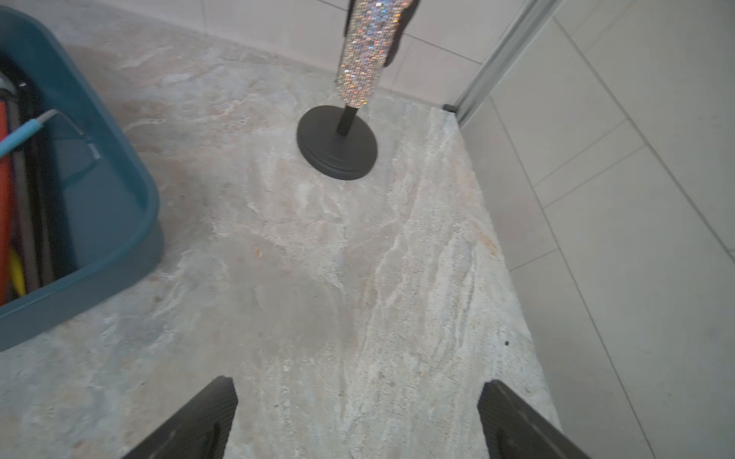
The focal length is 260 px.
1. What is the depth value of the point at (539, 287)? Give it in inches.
14.5 inches
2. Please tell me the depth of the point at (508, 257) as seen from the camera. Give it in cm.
41.6 centimeters
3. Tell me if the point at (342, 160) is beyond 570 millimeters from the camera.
no
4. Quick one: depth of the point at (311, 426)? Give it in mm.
216 millimeters
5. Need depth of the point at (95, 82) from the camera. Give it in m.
0.287 meters
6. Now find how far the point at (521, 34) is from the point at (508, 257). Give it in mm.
341 millimeters
